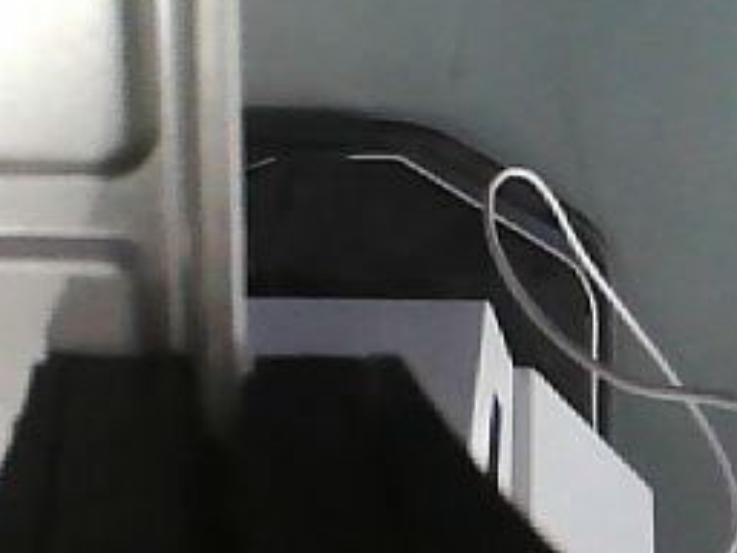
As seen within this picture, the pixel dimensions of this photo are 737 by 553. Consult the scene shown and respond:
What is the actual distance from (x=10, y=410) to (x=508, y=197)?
2.903ft

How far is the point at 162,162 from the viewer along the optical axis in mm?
126

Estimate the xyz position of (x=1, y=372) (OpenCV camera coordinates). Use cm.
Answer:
(-3.4, 0.9, 13.2)

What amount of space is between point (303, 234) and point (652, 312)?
29.0 cm

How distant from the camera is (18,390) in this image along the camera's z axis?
13.2cm

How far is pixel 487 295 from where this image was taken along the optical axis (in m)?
0.959

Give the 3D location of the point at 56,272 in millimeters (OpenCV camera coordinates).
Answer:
(-28, 0, 127)

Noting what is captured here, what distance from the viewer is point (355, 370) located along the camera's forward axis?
118 millimetres

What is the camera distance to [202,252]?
0.418 ft

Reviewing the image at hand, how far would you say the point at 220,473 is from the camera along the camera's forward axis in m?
0.107

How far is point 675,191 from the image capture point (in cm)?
104.5

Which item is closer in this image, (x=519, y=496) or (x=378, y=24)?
(x=519, y=496)

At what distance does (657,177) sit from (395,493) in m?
0.965

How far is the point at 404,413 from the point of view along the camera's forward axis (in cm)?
11.1

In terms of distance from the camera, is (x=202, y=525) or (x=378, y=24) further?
(x=378, y=24)

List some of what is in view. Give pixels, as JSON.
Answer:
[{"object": "loose cable", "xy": [732, 404]}]

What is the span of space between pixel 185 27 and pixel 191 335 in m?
0.027
